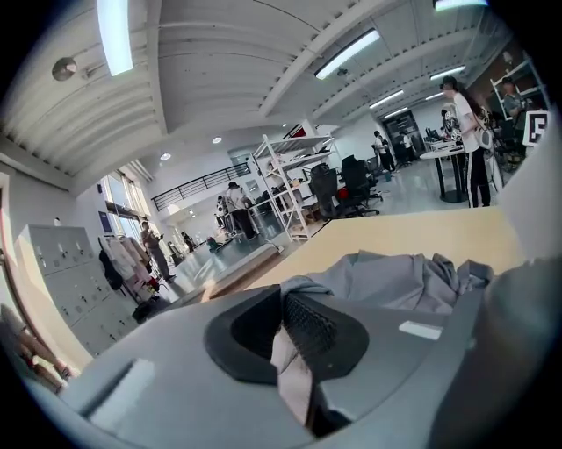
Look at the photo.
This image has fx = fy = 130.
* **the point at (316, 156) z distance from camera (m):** 2.47
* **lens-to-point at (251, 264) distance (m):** 2.17
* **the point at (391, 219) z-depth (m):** 0.47
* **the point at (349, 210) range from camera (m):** 2.58
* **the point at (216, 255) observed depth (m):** 3.34
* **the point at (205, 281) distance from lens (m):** 1.93
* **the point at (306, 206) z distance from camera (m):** 2.10
